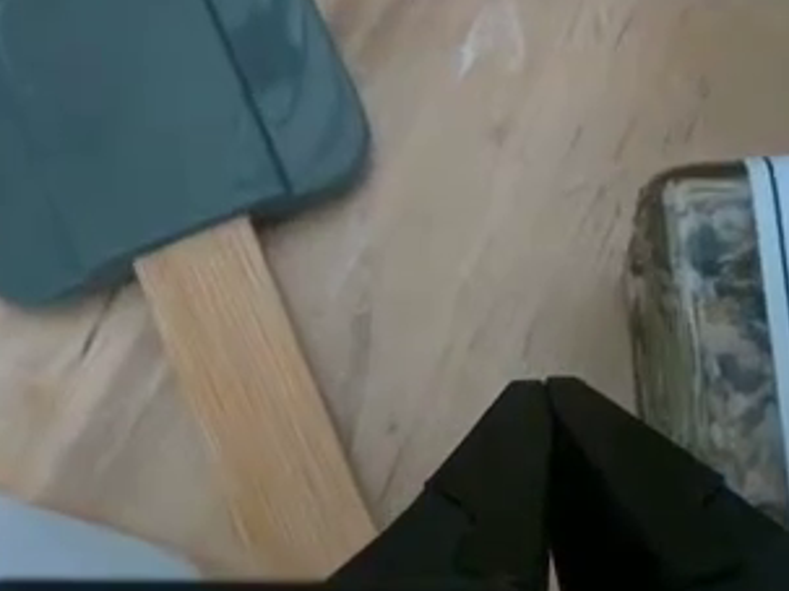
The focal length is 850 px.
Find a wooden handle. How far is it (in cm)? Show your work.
Position in the image: (253, 397)
Edges: (205, 427), (313, 382)
Size in pixels = √((313 − 205)² + (427 − 382)²) = 117 px
True size ≈ 1.7 cm
Depth = focal length × true size ÷ size in pixels = 850 × 1.7 ÷ 117 = 12.4 cm
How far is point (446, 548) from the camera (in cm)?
6.4
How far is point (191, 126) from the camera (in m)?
0.135
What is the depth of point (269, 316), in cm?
13.0
